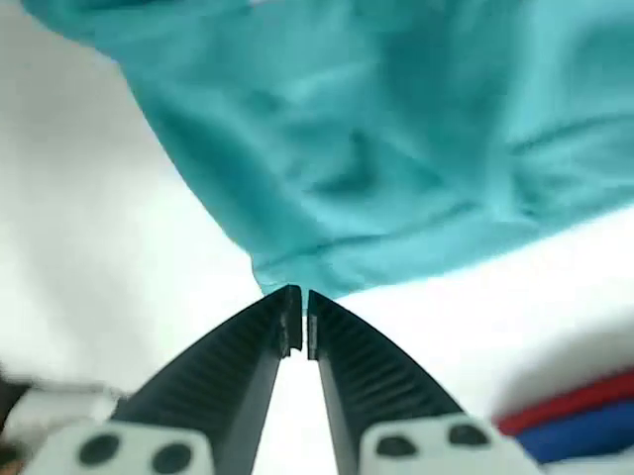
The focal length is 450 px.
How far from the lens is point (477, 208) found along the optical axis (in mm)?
156

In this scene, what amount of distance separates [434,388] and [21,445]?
24.9cm

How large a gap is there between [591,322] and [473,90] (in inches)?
4.25

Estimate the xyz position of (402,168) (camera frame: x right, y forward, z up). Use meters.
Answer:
(0.026, 0.153, 0.024)

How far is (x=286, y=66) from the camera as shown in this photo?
0.138 m

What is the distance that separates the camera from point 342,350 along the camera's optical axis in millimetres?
105

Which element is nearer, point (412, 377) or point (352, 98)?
point (412, 377)

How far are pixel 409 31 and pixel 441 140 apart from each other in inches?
1.36

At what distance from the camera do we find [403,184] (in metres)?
0.155

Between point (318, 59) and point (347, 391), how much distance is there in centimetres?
9.7

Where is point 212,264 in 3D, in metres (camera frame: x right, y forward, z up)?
(-0.048, 0.189, -0.011)

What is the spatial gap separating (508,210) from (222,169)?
0.337ft

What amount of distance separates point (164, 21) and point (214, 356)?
10.2 centimetres

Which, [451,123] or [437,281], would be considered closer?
[451,123]

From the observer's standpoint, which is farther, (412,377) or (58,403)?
(58,403)

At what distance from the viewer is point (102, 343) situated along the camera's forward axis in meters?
0.224

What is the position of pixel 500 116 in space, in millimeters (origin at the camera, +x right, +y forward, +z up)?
(54, 138, 38)

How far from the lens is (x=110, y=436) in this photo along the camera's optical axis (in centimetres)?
7.3

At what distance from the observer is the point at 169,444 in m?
0.071

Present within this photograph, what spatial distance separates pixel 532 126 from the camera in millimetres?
139

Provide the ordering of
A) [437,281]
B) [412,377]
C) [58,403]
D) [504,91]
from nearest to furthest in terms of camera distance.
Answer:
[412,377] → [504,91] → [437,281] → [58,403]

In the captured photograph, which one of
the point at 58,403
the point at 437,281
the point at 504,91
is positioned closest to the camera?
the point at 504,91

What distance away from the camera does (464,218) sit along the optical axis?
16.0 cm
